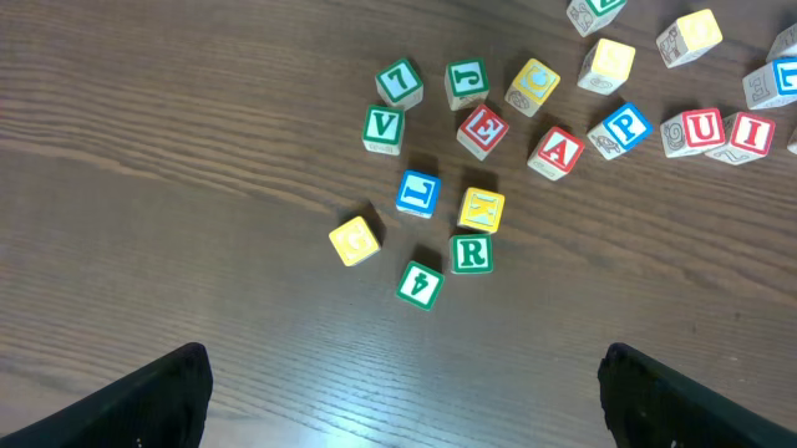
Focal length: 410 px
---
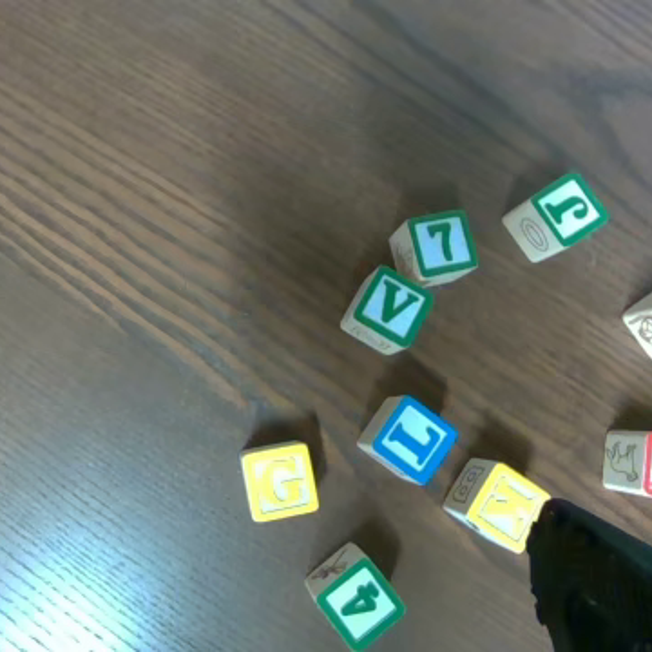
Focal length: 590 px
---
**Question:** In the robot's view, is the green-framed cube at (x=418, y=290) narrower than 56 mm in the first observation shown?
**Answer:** Yes.

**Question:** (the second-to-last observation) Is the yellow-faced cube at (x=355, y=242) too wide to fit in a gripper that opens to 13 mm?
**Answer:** Yes.

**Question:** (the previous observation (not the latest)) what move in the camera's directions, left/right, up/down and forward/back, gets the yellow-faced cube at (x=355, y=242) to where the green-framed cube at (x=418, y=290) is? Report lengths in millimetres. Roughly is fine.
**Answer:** right: 50, down: 36, back: 5

